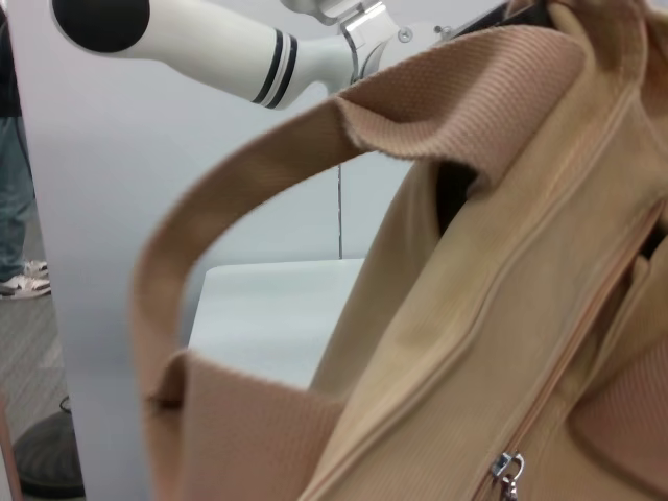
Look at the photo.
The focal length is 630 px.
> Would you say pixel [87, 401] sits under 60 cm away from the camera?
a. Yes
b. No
b
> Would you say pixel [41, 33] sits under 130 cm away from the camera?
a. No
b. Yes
b
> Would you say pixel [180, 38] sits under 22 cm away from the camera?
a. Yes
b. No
b
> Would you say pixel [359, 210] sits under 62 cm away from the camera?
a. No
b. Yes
a
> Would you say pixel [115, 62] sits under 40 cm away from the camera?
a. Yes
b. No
b
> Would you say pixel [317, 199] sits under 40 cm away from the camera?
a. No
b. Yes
a
